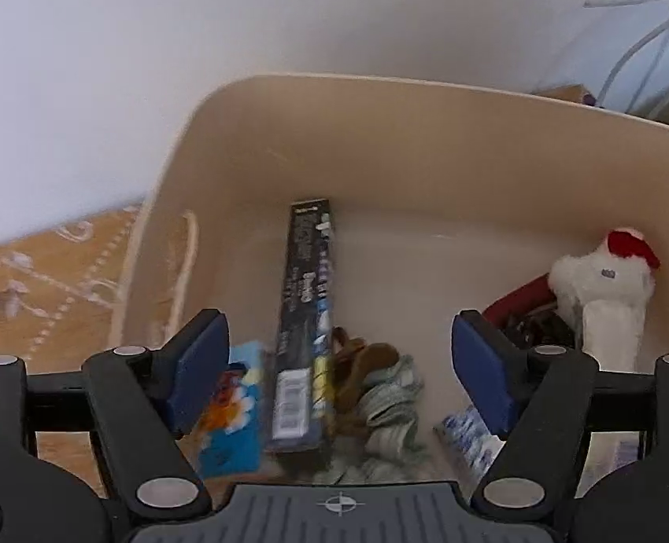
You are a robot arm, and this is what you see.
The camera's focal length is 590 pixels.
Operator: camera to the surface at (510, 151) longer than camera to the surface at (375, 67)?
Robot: no
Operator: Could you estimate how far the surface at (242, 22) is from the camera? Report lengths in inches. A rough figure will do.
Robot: 11 inches
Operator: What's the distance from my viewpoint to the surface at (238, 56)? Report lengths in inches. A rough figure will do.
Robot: 12 inches
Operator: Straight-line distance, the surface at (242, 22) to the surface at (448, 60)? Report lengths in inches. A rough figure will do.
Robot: 6 inches
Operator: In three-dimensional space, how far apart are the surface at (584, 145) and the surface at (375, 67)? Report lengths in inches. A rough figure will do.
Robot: 5 inches
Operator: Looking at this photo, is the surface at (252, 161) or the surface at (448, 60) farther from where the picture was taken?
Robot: the surface at (448, 60)
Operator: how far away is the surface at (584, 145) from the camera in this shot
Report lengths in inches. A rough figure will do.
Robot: 11 inches
